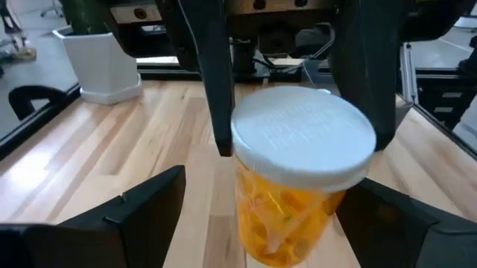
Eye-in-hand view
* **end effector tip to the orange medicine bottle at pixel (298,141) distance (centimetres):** 4.8
